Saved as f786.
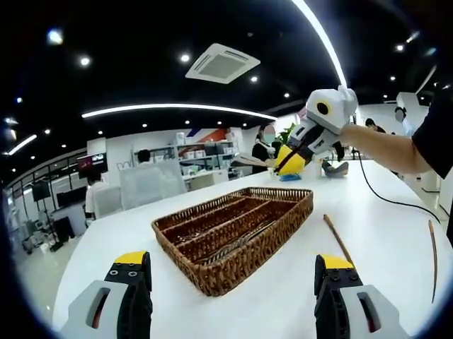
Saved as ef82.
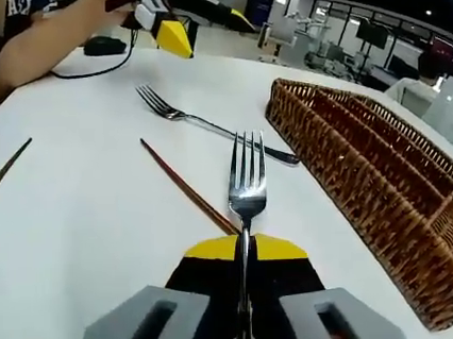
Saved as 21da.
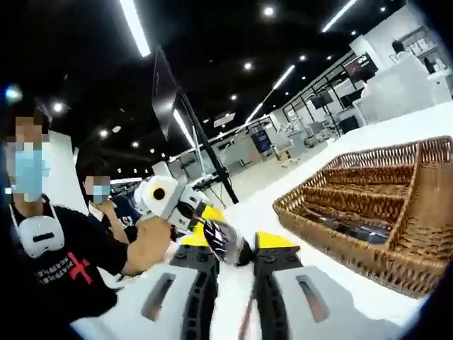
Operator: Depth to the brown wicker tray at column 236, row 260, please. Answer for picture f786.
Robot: Approximately 166 millimetres
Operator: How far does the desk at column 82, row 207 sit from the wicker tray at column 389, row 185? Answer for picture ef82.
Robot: Approximately 220 millimetres
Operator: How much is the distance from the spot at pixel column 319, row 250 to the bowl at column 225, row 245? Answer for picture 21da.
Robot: Approximately 168 millimetres
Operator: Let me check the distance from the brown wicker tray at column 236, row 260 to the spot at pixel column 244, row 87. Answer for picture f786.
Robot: Approximately 4021 millimetres
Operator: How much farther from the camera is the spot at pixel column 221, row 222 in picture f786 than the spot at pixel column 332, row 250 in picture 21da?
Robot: 229 millimetres
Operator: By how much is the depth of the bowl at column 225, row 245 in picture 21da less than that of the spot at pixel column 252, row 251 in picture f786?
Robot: 101 millimetres
